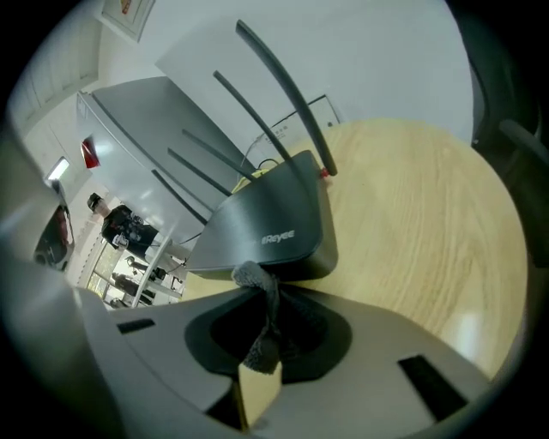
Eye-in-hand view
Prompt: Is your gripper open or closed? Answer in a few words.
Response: It looks closed.

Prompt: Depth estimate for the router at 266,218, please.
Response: ~13.6 centimeters

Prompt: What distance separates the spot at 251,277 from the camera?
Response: ~9.8 centimeters

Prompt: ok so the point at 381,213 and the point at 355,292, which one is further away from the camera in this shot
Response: The point at 381,213

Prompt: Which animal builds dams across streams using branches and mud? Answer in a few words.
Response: The beaver

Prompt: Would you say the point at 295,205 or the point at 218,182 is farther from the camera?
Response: The point at 218,182

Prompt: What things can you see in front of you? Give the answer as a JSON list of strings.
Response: ["black router with antennas", "light wooden table", "large grey cabinet or fridge", "person in a cap", "white wall"]

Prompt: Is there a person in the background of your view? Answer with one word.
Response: Yes

